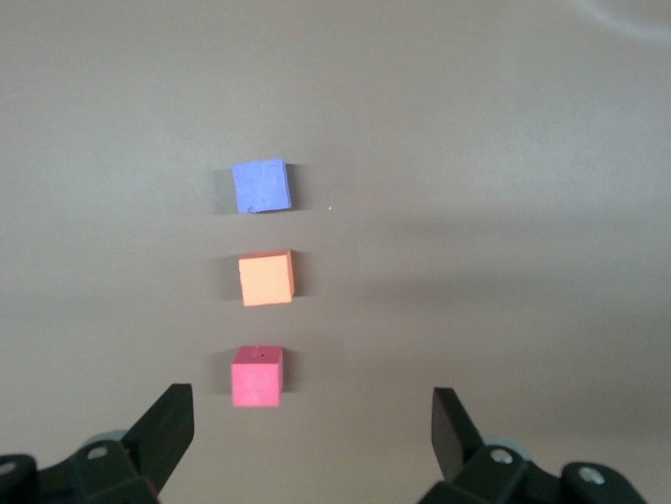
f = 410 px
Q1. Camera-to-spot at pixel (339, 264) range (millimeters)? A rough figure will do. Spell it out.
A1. Five hundred sixty-seven millimetres.

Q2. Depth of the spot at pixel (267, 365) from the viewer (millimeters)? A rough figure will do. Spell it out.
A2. Five hundred twenty-two millimetres.

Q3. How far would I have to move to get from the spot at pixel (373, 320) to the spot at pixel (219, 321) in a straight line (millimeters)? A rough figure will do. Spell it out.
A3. Two hundred seventeen millimetres.

